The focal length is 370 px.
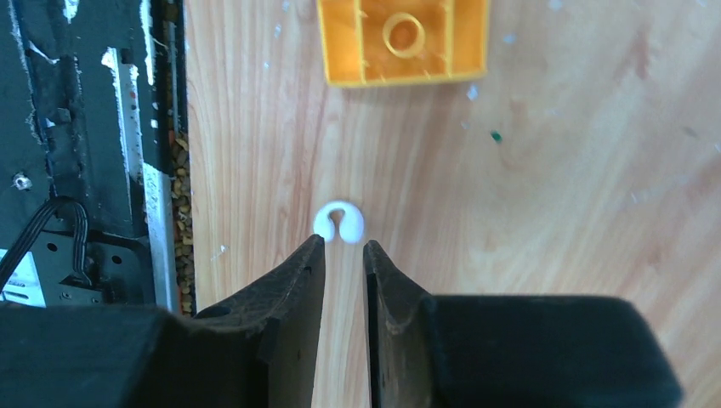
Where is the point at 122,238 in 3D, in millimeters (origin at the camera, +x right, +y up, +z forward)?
(-145, -23, 225)

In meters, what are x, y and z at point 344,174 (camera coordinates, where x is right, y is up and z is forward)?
(-0.006, 0.014, 0.192)

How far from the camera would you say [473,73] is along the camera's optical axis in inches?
5.22

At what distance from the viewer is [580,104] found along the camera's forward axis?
167mm

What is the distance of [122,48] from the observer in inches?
6.87

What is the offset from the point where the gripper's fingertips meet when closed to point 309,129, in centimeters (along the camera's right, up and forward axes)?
(-1.8, 5.4, 3.4)

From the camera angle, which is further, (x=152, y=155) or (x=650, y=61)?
(x=152, y=155)

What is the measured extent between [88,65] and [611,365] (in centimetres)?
23.0

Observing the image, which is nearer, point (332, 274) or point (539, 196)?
point (539, 196)

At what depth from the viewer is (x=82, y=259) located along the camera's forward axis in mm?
227

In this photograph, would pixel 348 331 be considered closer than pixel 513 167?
No

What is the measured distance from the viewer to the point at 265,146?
189 mm

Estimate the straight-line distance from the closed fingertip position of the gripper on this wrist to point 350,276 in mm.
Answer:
76

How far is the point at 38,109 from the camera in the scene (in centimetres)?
18.8

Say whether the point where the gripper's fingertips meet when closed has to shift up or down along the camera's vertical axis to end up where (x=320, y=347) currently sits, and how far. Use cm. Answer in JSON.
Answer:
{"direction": "down", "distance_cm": 8.1}

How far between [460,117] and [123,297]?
23.6 cm

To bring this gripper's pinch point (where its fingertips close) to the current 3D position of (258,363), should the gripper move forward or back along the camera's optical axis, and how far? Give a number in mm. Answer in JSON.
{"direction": "back", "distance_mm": 92}

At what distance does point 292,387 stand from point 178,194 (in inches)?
6.64

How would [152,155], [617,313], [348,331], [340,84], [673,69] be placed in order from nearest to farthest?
[617,313], [340,84], [673,69], [152,155], [348,331]

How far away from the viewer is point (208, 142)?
0.191m

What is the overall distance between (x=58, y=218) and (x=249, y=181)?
0.122 meters

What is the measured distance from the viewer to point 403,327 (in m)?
0.042

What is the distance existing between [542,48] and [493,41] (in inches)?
0.85

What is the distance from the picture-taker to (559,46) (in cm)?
15.8

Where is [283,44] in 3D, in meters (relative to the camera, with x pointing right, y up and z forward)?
(-0.034, 0.072, 0.167)

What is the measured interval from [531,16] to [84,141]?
23.2 centimetres

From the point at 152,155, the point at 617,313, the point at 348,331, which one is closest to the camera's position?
the point at 617,313
